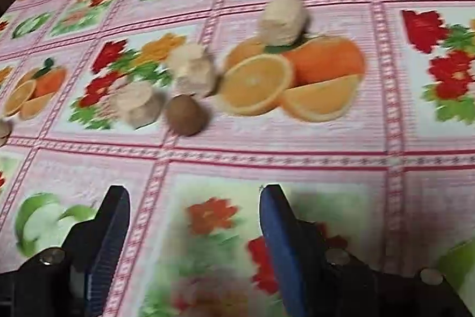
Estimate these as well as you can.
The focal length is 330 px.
- required jaw opening for the small smooth brown ball at (x=185, y=117): 23 millimetres
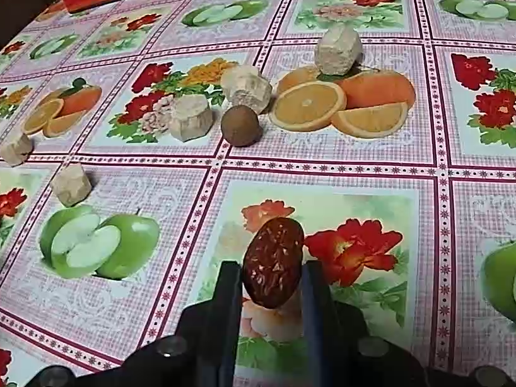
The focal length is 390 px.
- required jaw opening for the orange at (x=309, y=106): 48 millimetres
